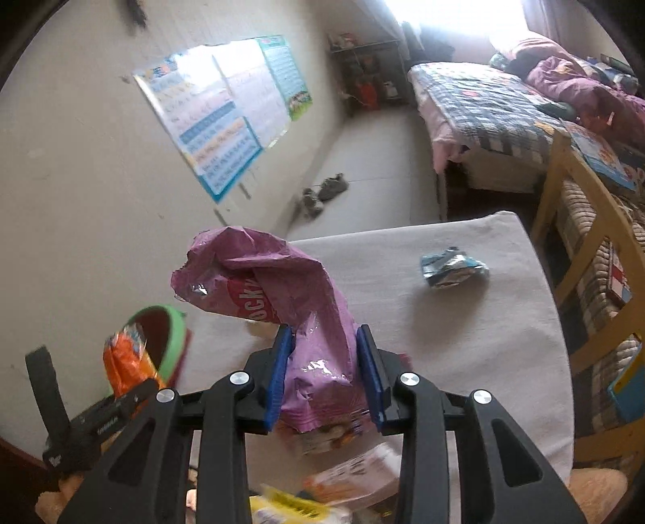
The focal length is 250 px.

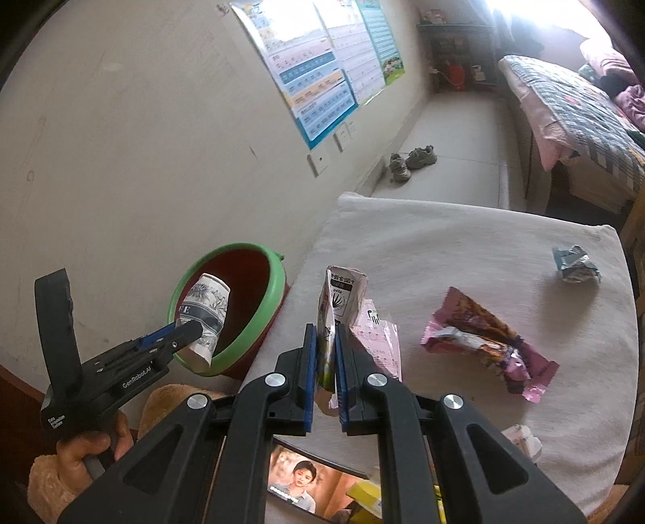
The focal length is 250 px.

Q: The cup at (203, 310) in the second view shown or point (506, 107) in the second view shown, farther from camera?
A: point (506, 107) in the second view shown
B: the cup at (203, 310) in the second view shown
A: A
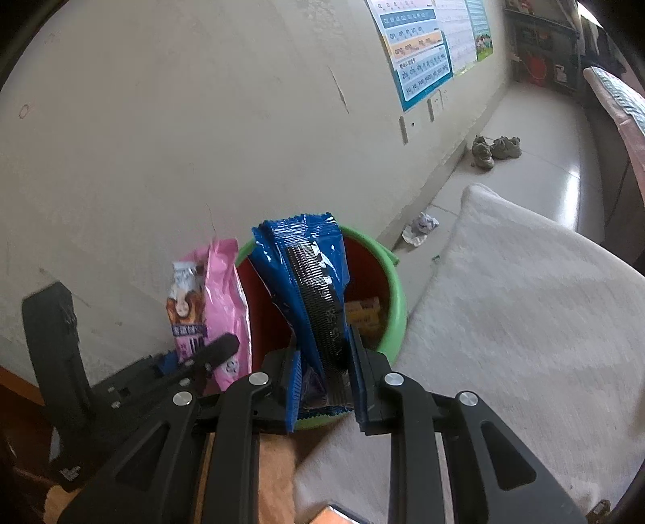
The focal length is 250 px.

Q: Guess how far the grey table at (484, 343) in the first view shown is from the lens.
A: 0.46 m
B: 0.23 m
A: B
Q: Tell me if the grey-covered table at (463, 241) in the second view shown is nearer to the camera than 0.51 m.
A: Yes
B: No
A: A
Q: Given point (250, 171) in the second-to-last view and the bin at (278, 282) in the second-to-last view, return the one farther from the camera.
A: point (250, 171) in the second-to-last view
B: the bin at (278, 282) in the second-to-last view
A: A
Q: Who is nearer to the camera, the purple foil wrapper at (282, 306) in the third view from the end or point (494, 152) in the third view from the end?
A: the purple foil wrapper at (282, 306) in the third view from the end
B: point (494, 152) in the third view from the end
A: A
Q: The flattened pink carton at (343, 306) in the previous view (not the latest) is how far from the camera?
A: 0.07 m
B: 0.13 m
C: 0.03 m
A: B
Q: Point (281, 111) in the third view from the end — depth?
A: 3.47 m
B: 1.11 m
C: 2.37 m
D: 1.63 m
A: B
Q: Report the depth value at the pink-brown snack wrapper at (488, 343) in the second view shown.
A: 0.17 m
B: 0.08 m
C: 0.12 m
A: A
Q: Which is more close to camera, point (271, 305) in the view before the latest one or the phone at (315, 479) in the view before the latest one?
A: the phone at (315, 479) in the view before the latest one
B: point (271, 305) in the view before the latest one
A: A
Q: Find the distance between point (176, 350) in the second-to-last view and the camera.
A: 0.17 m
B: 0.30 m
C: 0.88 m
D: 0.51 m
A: A
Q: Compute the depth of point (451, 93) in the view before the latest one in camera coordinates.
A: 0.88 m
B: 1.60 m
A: B
